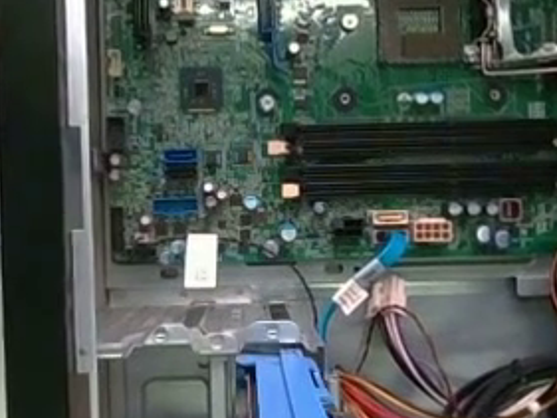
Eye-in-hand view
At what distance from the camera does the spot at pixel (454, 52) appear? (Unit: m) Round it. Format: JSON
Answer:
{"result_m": 0.39}
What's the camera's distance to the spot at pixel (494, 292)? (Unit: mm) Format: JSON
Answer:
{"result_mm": 406}
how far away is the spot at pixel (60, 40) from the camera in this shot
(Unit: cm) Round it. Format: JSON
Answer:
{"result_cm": 24}
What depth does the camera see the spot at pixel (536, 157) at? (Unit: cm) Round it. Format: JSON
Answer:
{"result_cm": 39}
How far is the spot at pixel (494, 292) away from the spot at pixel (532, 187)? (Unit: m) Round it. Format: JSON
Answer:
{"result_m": 0.06}
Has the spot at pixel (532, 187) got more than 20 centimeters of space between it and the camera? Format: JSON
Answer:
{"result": true}
